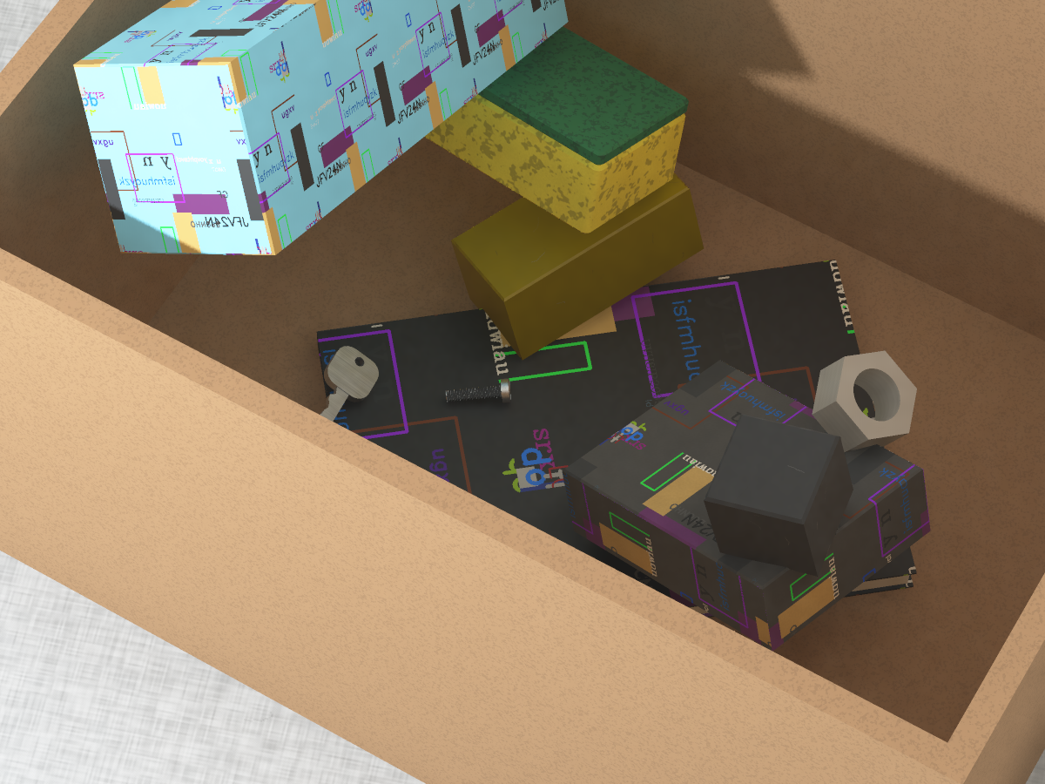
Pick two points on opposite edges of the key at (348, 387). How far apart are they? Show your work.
Actual span ≈ 1.8 cm
Endpoints: (324, 373), (363, 397)
Apparent span = √((363 - 324)² + (397 - 373)²) = 46 px
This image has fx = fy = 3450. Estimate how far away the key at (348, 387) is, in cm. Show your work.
Distance from the camera = focal length · actual span / apparent span = 3450 · 1.8 / 46 = 135.0 cm
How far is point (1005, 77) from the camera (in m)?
1.257
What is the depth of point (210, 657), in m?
1.296
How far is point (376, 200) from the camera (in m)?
1.407
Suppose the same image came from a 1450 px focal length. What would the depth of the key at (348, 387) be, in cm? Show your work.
Distance from the camera = focal length · actual span / apparent span = 1450 · 1.8 / 46 = 56.7 cm
